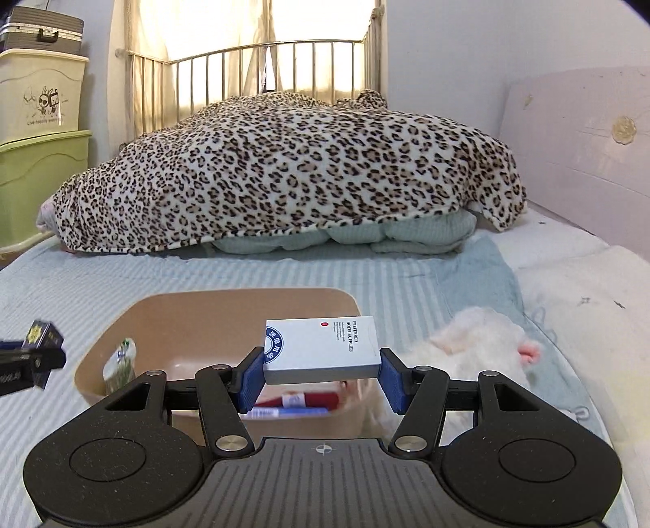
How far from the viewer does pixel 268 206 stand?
665mm

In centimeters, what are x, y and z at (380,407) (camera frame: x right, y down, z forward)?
(4.9, 10.8, 25.0)

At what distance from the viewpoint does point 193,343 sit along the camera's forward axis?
1.292 ft

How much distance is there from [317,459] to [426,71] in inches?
56.21

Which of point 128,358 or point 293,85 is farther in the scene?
point 293,85

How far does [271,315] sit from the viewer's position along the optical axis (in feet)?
1.247

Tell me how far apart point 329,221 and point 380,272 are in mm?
163

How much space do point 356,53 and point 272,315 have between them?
6.163ft

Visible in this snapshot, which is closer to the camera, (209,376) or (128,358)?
(209,376)

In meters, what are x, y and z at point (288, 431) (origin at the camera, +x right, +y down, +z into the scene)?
(-0.026, 0.104, 0.199)

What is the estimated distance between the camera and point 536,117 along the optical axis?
810 mm

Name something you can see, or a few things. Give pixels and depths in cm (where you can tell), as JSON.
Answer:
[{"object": "flat grey-white box", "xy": [322, 349], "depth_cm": 13.2}, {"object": "blue-and-white flat pack", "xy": [284, 412]}, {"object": "small green-white sachet", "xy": [121, 361], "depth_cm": 28.1}, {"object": "white plush toy", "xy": [475, 341]}]

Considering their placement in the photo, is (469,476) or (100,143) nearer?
(469,476)

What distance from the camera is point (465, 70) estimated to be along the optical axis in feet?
3.221

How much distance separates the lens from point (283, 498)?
43 millimetres

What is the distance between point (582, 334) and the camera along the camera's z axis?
0.337 m

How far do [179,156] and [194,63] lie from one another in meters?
1.524

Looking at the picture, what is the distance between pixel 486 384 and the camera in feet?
0.264
